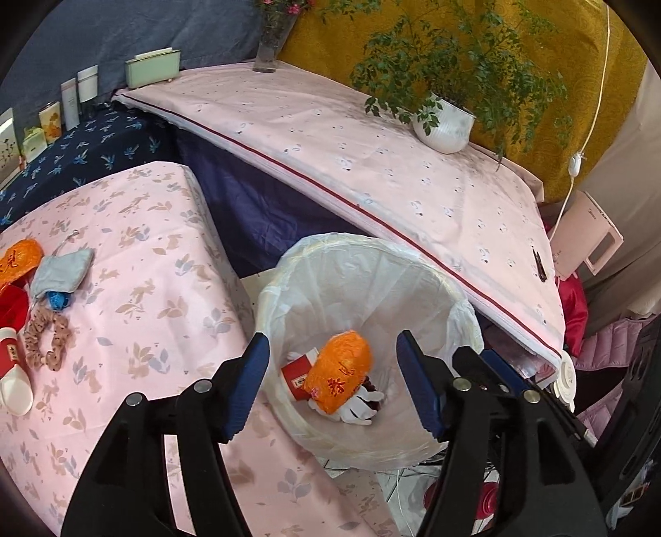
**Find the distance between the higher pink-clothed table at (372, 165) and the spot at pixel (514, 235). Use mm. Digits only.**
328

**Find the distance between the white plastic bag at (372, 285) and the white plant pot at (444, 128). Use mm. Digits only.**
449

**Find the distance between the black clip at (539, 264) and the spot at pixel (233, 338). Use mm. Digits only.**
549

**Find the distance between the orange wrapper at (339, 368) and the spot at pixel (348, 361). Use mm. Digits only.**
21

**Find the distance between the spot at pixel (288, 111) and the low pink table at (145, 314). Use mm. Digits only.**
490

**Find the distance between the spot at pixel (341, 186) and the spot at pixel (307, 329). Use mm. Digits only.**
223

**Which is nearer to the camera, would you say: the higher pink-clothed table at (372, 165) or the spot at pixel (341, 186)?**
spot at pixel (341, 186)

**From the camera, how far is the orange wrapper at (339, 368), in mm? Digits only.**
361

